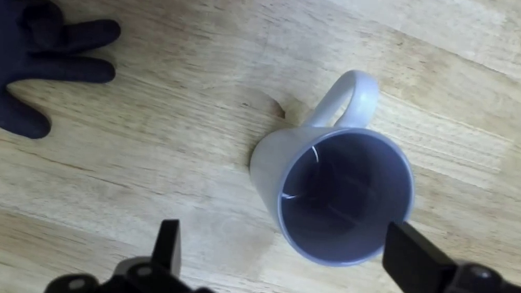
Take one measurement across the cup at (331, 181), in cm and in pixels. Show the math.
Real span ≈ 8.1 cm
Opposite edges: (273, 218), (394, 143)
Apparent span = √((394 − 273)² + (218 − 143)²) = 142 px
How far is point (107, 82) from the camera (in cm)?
31.9
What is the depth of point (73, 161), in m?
0.33
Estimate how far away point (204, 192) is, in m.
0.35
